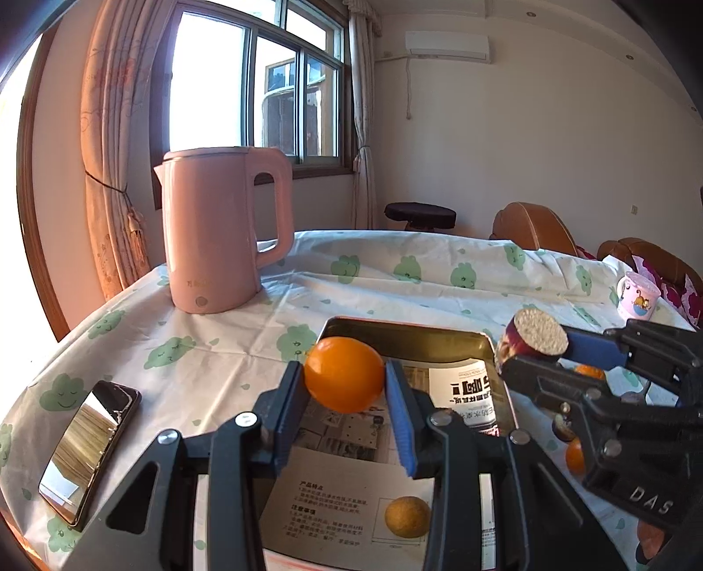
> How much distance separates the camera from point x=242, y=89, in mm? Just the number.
1027
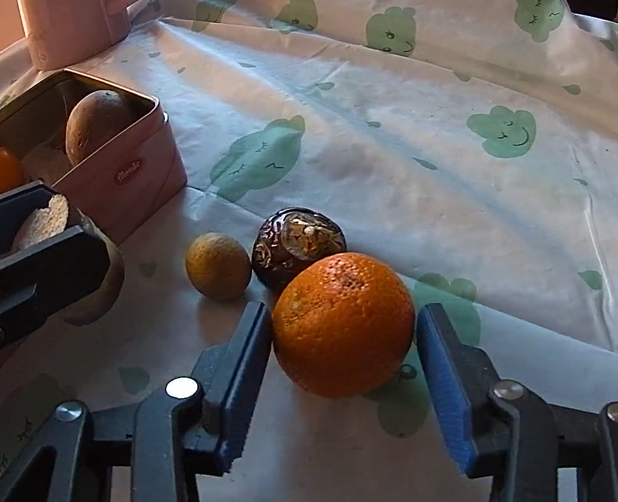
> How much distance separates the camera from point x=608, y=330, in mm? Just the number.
126
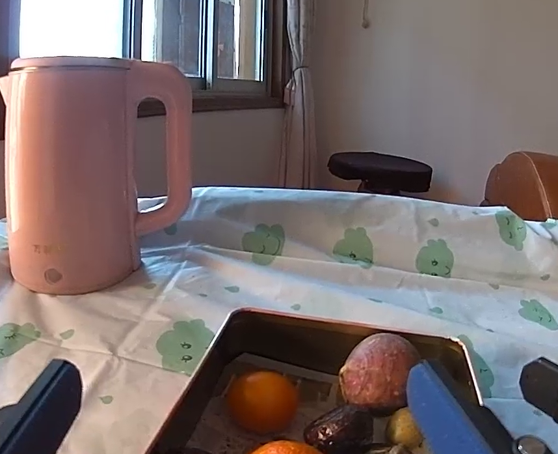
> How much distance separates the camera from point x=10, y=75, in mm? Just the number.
273
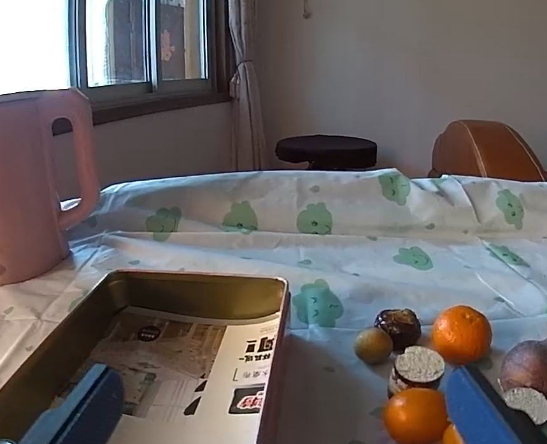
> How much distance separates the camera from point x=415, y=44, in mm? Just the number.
2226
